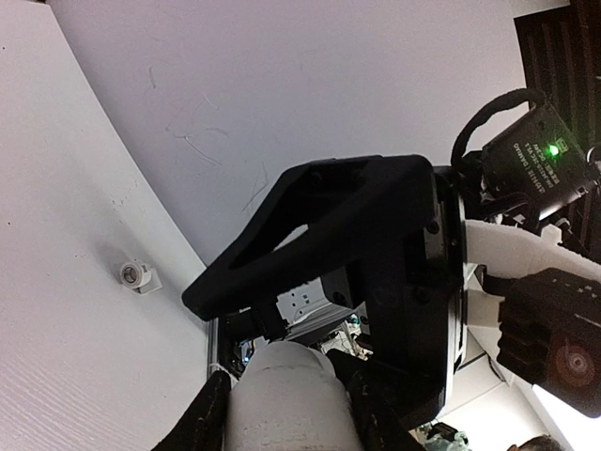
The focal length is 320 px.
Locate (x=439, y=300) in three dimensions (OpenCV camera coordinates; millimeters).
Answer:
(55, 30, 110)

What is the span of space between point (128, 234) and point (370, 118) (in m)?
0.53

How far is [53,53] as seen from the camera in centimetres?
38.9

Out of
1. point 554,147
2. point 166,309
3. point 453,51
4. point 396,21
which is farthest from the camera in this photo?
point 453,51

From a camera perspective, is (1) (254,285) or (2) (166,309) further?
(2) (166,309)

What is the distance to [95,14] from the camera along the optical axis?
0.45 meters

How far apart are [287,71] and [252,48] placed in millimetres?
85

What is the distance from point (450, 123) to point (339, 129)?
0.28m

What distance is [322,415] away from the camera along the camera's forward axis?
65mm

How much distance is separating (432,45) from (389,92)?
0.15 m

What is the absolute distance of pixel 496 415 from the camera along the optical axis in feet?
11.69

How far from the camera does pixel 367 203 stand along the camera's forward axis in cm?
8.8

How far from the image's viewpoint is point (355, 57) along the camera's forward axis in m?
0.59

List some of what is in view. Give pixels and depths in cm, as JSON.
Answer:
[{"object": "white cylinder", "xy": [282, 422], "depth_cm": 6.2}]

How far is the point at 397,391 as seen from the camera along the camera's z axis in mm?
121

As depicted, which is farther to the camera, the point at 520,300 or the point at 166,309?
the point at 166,309

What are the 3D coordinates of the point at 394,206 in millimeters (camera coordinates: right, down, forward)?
(30, -4, 91)

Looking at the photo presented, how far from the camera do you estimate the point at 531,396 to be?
3.38 meters
